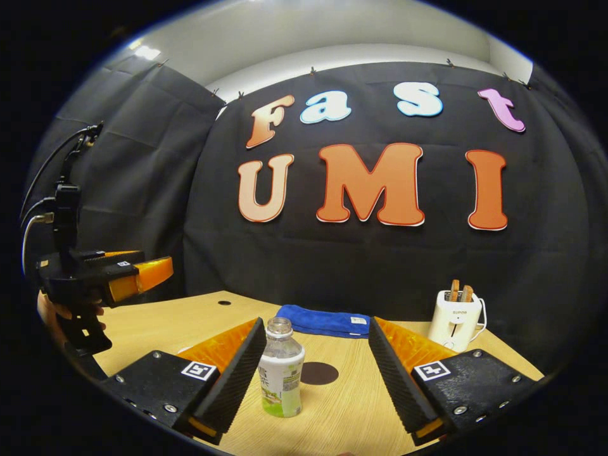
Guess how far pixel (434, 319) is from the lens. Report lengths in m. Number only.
0.403
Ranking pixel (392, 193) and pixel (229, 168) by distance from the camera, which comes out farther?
pixel (229, 168)
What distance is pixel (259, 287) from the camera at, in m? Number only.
0.906
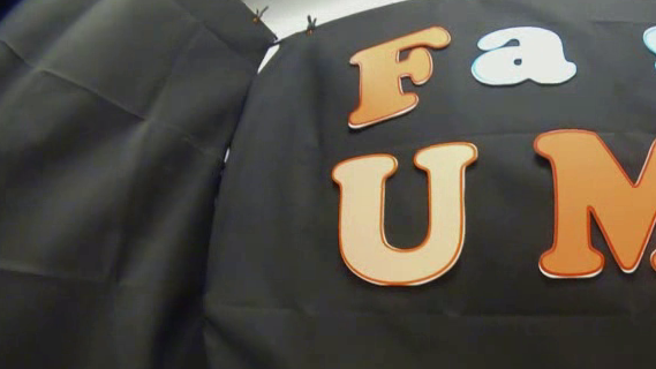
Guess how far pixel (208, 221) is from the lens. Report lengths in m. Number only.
0.860
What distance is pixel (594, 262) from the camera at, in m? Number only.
0.501
